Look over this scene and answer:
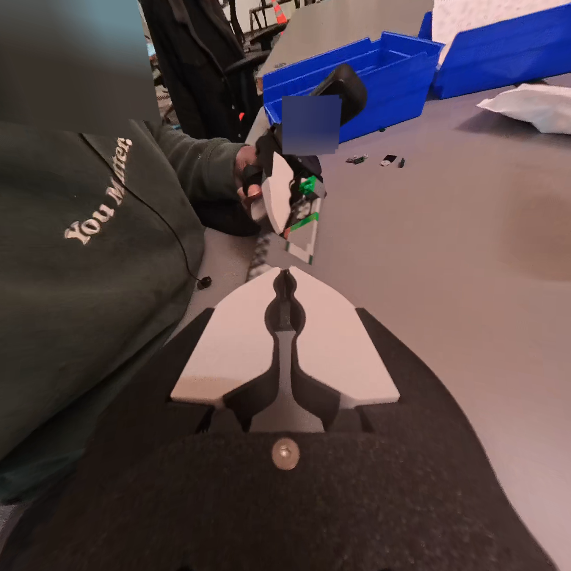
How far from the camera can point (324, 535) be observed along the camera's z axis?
4.0 cm

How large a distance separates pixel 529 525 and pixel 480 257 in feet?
0.738

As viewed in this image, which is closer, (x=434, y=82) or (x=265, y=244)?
(x=265, y=244)

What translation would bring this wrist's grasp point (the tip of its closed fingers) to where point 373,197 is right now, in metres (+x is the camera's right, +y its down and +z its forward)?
(0.133, -0.124, 0.219)

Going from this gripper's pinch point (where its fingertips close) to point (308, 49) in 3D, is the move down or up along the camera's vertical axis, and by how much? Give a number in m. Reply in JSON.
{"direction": "up", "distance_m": 0.739}

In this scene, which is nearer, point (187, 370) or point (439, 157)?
point (187, 370)

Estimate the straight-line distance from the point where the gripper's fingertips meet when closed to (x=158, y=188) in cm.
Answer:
24.0

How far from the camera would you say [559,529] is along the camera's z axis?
14.7cm

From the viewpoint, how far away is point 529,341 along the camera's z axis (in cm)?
20.9

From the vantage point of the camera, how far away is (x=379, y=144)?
44.8 cm

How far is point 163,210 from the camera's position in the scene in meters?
0.297

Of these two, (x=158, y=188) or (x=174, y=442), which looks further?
(x=158, y=188)

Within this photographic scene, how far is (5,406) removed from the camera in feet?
0.527

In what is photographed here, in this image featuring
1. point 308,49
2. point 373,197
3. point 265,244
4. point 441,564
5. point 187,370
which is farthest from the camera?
point 308,49

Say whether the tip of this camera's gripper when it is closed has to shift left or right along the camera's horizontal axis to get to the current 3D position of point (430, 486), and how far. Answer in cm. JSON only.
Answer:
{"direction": "right", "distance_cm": 2.7}

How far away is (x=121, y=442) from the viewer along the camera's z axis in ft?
0.180

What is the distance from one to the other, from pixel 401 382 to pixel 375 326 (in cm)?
2.3

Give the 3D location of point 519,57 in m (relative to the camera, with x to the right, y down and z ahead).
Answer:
(0.425, -0.413, 0.435)

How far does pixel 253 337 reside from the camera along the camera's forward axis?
82 mm

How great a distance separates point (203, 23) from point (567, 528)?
1785 millimetres

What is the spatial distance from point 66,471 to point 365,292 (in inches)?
13.23

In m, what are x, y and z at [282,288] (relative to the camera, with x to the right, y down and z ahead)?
(-0.001, 0.001, 0.124)

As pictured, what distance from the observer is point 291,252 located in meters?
0.186

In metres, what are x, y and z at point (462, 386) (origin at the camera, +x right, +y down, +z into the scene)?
(0.148, 0.085, 0.200)

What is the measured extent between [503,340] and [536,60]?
0.577 m

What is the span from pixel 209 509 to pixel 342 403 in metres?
0.037

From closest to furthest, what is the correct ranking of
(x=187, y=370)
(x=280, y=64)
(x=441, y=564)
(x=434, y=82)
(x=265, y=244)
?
(x=441, y=564) < (x=187, y=370) < (x=265, y=244) < (x=434, y=82) < (x=280, y=64)
